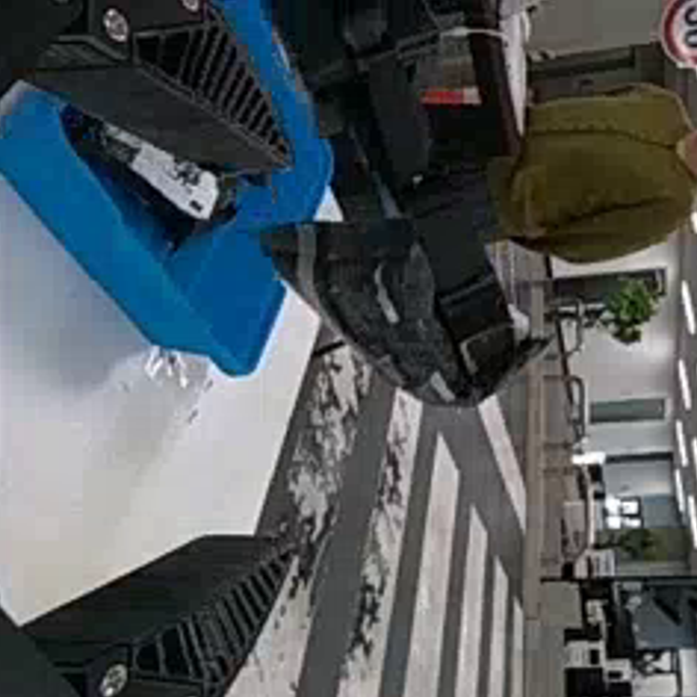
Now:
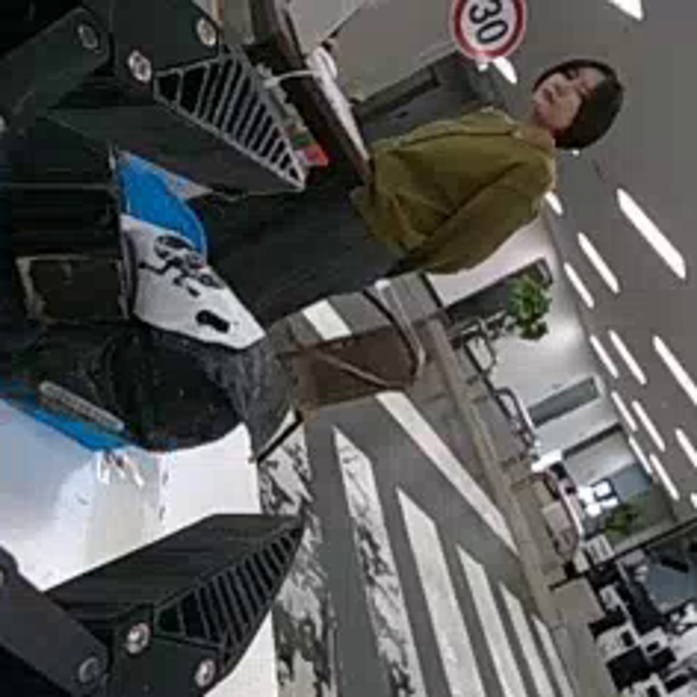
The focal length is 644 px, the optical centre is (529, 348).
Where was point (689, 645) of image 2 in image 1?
[650, 689]
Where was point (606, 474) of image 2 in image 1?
[640, 494]
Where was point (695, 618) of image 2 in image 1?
[667, 667]
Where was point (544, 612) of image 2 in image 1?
[527, 599]
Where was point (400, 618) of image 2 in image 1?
[392, 549]
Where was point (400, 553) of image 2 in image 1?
[417, 491]
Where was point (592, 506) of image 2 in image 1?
[613, 518]
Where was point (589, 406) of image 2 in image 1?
[650, 424]
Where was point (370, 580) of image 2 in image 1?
[380, 505]
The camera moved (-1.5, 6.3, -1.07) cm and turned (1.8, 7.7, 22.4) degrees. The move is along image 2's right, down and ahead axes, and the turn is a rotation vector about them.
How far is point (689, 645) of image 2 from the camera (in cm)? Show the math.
Match in image 1: (650, 689)
Lens distortion: small
Corrected for the turn = (650, 689) rotated by (-1.8, -7.7, -22.4) degrees = (688, 650)
Disparity in y = 650 − 645 = 5 px, too small to triangulate
Depth ≈ 826.1 cm
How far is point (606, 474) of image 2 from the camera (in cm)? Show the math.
Match in image 1: (640, 494)
Lens distortion: small
Corrected for the turn = (640, 494) rotated by (-1.8, -7.7, -22.4) degrees = (605, 476)
Disparity in y = 476 − 474 = 2 px, too small to triangulate
Depth ≈ 762.9 cm
